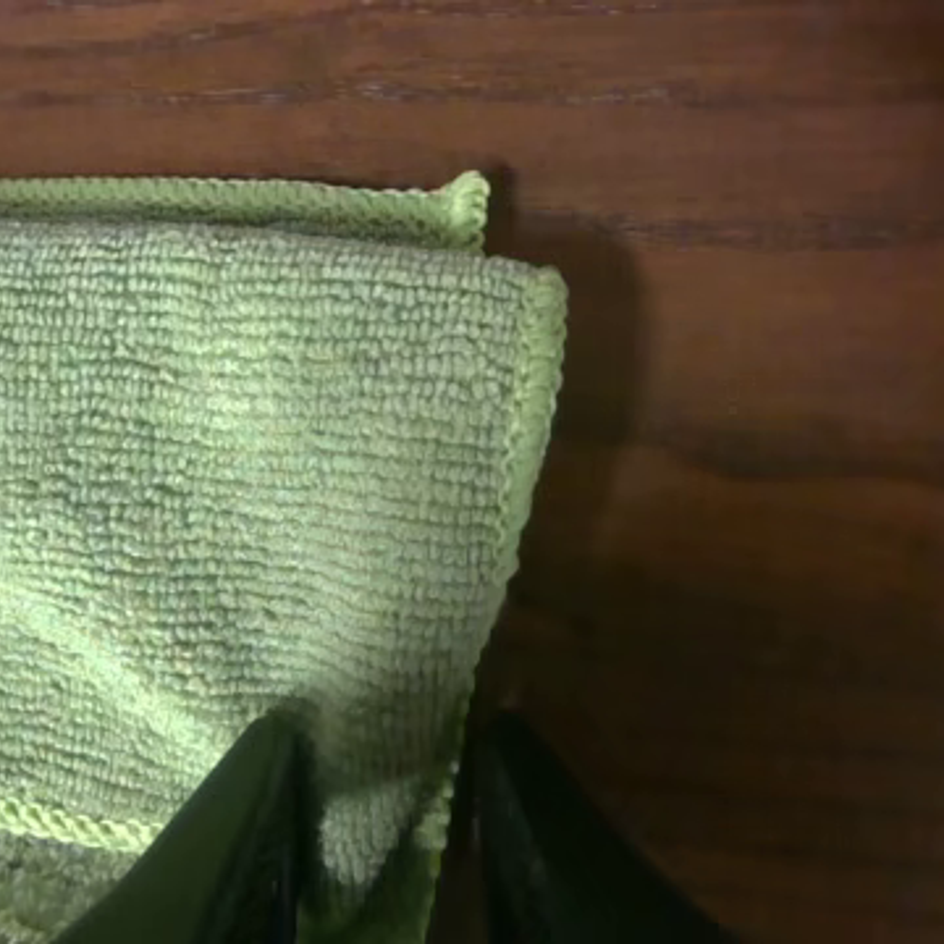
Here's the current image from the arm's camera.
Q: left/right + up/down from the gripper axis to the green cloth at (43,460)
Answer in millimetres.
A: 40mm to the left, then 30mm up
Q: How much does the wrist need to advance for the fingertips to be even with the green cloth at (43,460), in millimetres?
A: 21mm
